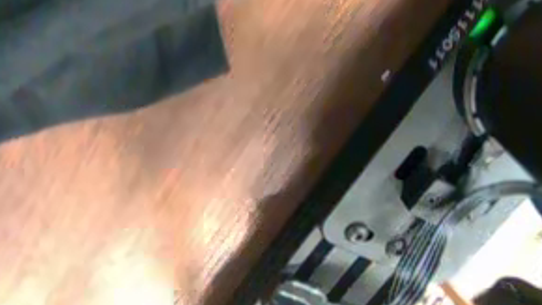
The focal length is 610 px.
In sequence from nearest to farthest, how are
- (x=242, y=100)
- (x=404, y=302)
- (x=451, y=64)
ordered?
1. (x=451, y=64)
2. (x=242, y=100)
3. (x=404, y=302)

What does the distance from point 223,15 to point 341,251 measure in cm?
10.7

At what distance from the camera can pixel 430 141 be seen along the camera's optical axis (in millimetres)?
232

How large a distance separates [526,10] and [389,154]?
0.221ft

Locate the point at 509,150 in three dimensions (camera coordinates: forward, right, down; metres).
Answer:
(0.214, 0.079, -0.001)

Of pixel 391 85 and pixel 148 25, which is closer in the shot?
pixel 148 25

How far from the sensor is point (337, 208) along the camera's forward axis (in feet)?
0.795

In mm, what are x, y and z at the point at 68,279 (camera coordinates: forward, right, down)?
(275, -93, 58)

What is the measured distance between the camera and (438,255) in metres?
0.263

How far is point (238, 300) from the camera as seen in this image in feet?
0.949

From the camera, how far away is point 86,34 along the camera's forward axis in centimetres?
18.6

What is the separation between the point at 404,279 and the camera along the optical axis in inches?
10.56

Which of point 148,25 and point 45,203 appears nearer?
point 148,25

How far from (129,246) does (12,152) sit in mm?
68

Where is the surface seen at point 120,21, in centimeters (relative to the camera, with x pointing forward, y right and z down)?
(19.0, -4.9, -4.2)

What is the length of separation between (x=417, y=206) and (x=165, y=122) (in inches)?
4.07

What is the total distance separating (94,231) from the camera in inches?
10.34

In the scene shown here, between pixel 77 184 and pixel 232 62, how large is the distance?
0.083 meters

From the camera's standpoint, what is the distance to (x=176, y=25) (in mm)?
207

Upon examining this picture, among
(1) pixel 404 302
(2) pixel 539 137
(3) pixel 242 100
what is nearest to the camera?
(2) pixel 539 137

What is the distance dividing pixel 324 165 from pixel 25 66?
0.436 ft

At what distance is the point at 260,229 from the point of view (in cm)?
27.9

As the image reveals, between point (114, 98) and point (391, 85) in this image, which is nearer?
point (114, 98)
